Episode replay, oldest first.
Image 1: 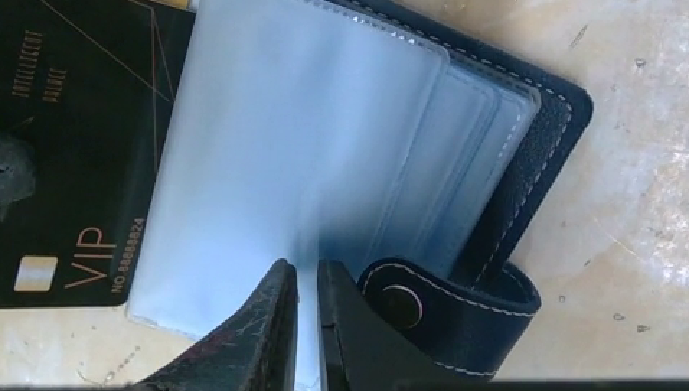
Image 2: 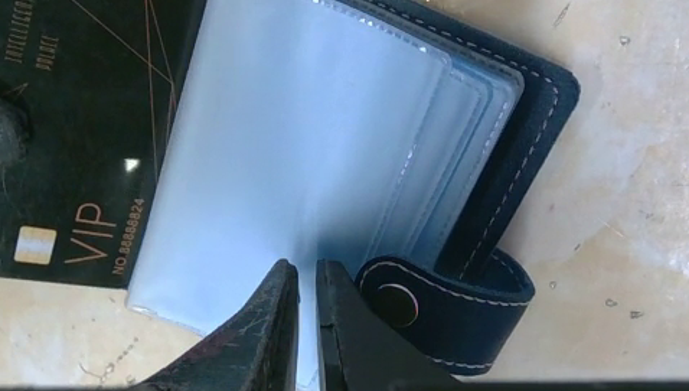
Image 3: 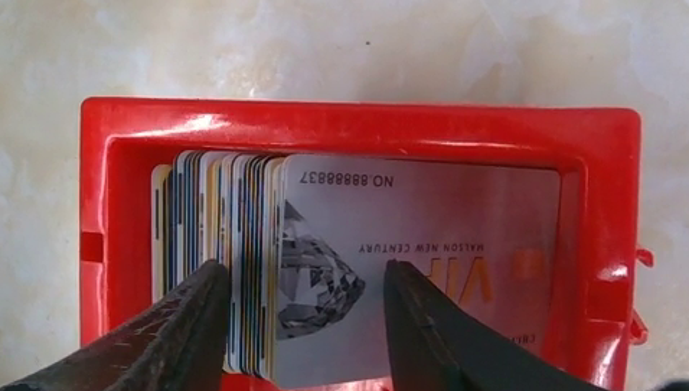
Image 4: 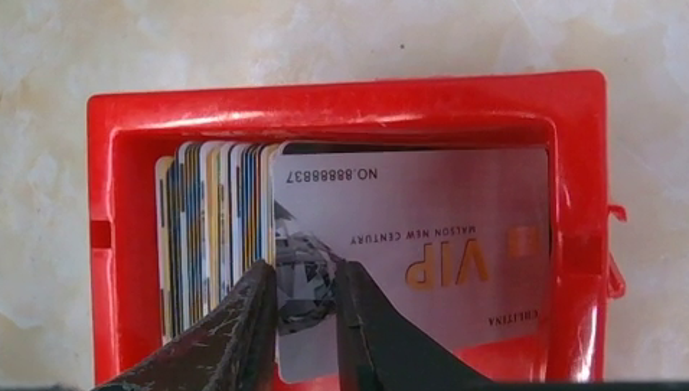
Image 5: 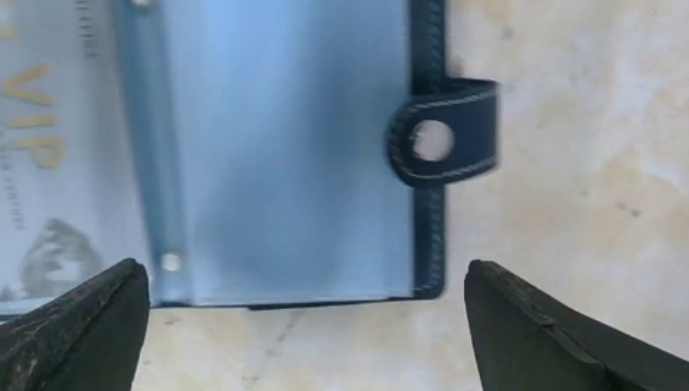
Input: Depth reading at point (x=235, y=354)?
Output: 19.1cm from the camera.
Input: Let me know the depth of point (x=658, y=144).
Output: It's about 18.7cm away.
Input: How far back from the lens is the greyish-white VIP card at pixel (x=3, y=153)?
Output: The camera is 15.7cm from the greyish-white VIP card at pixel (x=3, y=153).
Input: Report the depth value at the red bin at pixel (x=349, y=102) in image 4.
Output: Roughly 13.3cm from the viewpoint.
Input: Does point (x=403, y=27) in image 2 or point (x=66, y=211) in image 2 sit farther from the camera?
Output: Point (x=66, y=211) in image 2 is farther.
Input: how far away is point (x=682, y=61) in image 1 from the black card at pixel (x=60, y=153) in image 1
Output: Around 13.3cm, point to point.
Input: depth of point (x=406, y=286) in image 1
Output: Roughly 12.8cm.
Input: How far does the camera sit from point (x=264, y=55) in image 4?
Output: Depth: 22.2cm.
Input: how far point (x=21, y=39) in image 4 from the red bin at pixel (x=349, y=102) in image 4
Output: They're about 19.3cm apart.
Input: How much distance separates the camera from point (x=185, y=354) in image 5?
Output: About 18.9cm from the camera.
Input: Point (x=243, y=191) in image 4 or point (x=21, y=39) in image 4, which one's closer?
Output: Point (x=243, y=191) in image 4 is closer to the camera.
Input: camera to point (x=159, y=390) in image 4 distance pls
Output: Point (x=159, y=390) in image 4 sits about 7.5cm away.
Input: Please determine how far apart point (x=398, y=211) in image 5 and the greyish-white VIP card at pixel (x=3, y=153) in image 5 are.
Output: It's about 10.5cm.
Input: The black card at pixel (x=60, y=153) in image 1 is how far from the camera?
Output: Roughly 13.7cm.
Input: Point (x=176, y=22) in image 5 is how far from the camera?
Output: 15.4cm, roughly.
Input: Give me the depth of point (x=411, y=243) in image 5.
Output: It's 17.9cm away.
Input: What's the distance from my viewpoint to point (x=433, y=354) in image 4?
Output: Roughly 9.0cm from the viewpoint.
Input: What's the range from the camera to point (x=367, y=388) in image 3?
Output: It's 20.9cm away.
